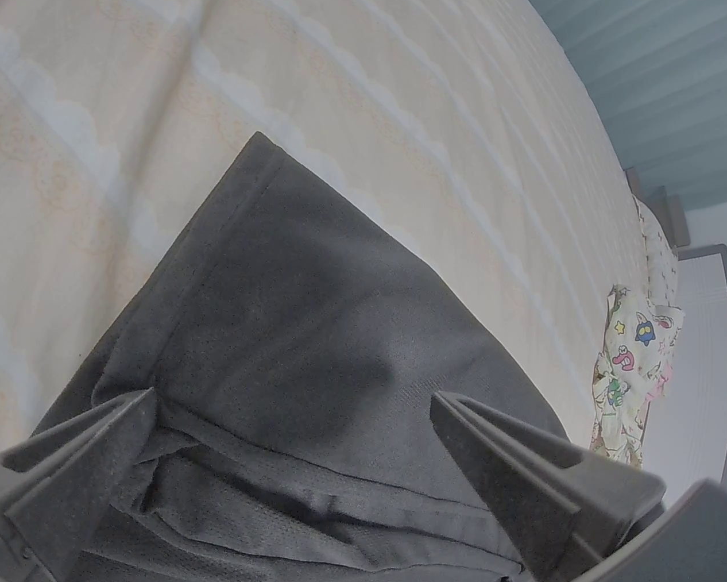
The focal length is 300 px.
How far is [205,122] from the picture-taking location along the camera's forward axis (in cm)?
10.1

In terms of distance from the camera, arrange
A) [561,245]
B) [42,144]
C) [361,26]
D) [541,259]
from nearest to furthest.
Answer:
[42,144], [361,26], [541,259], [561,245]

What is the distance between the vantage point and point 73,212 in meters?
0.07

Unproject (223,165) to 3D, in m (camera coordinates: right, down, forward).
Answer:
(-0.057, -0.052, 0.107)

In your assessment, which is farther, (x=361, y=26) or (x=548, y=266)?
(x=548, y=266)

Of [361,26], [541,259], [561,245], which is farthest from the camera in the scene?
[561,245]

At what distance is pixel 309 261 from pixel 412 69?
17.5 cm

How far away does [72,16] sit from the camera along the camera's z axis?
55 mm

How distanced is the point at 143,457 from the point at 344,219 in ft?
0.41

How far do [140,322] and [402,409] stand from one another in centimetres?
12.2

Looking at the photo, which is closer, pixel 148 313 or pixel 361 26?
pixel 148 313

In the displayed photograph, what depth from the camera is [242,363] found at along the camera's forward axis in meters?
0.10

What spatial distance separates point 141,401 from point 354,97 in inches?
7.04

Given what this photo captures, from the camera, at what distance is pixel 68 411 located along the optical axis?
0.06m

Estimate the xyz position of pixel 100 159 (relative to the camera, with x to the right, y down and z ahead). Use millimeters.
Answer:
(-94, -47, 74)

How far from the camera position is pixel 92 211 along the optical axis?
2.90 inches

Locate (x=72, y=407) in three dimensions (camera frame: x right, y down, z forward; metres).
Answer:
(-0.089, 0.042, 0.064)

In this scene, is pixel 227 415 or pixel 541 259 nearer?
pixel 227 415

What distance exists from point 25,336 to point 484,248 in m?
0.26

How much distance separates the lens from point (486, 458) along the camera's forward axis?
0.07m

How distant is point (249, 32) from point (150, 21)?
5.3 centimetres

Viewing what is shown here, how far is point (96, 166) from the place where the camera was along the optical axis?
0.241 feet

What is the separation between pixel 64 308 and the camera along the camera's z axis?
68mm
